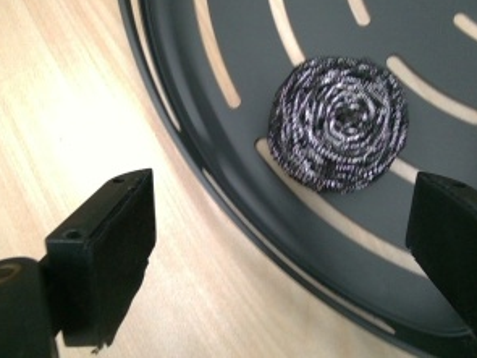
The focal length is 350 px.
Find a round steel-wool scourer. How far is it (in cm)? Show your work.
Pixel: (338, 120)
Endpoints: (271, 120), (406, 129)
Apparent size = √((406 − 271)² + (129 − 120)²) = 135 px
Real size ≈ 5.7 cm
Depth = focal length × real size / apparent size = 350 × 5.7 / 135 = 14.8 cm
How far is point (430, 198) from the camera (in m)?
0.089
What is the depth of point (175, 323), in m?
0.186
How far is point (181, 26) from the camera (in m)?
0.192
